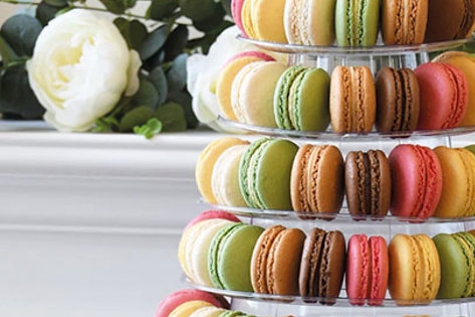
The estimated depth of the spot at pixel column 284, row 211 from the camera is 117.3 centimeters.
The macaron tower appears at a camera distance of 116.0 centimeters.
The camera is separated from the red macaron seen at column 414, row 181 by 115.5 centimeters.
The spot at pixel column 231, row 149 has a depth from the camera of 119.4 centimeters.
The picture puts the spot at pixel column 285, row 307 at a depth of 120.3 centimeters.
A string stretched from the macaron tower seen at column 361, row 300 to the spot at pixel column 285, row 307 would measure 6.4 centimeters.
